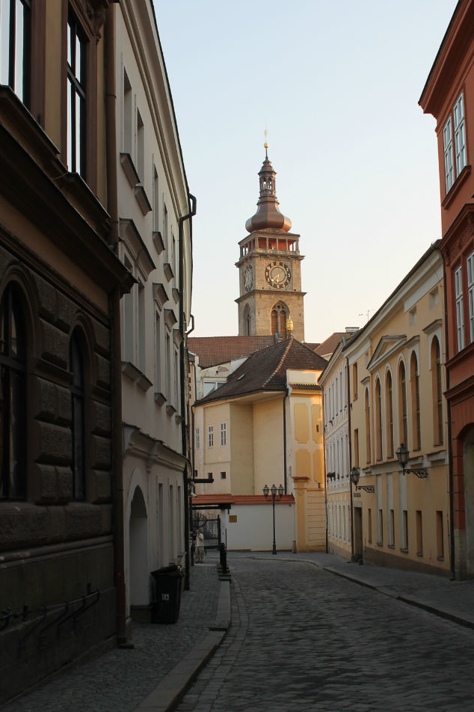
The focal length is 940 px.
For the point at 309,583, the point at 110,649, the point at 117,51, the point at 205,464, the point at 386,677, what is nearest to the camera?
the point at 386,677

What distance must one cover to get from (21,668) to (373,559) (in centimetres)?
3052

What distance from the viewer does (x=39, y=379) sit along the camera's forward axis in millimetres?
9485

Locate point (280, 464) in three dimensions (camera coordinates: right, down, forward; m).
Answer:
(2.96, 7.37, 63.64)

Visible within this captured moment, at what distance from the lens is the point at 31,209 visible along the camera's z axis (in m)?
9.22

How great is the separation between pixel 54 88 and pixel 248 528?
1949 inches

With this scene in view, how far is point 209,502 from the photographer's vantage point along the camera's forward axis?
185 feet

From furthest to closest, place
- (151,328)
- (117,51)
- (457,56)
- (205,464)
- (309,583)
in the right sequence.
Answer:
(205,464) > (309,583) > (457,56) > (151,328) > (117,51)

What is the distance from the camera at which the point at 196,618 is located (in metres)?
16.6

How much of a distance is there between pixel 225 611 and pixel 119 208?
8.06 meters

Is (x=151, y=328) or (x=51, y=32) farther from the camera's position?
(x=151, y=328)

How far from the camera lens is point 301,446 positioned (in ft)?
200

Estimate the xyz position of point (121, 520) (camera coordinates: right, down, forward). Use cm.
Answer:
(-156, 222, 1268)

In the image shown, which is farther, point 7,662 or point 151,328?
point 151,328

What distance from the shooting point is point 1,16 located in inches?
353

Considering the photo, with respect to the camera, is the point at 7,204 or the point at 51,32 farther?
the point at 51,32

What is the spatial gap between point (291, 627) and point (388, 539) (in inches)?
762

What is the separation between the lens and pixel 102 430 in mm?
12247

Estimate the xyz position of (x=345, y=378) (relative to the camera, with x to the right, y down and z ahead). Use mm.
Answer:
(5217, 1060, 45141)

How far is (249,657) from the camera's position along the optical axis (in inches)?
479

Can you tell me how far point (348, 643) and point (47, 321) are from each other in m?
6.44

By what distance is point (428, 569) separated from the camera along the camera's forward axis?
2741 centimetres

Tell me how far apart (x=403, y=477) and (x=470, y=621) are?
17.5m
